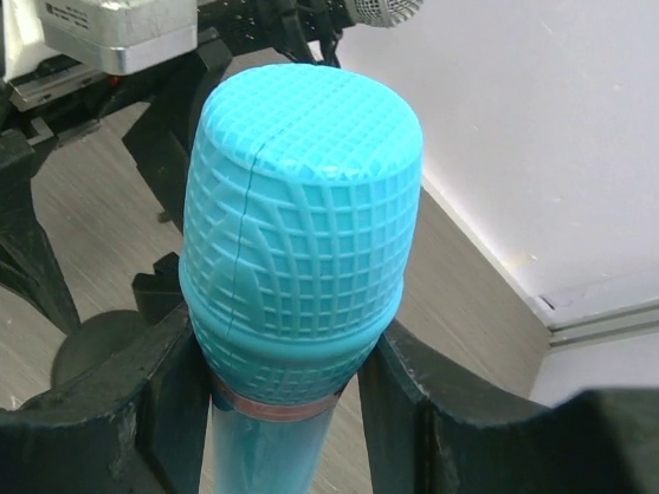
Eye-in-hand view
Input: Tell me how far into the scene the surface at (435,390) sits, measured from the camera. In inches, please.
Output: 3.1 in.
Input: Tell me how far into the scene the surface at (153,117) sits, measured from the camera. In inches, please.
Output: 10.9 in.
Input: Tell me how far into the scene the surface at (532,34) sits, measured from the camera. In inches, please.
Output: 22.2 in.
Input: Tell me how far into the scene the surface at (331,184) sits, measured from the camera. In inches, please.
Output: 3.1 in.
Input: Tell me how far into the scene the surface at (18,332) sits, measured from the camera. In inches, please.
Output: 15.2 in.
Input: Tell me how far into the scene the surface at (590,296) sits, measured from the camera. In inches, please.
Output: 29.0 in.
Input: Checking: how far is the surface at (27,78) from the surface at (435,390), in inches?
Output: 7.5 in.
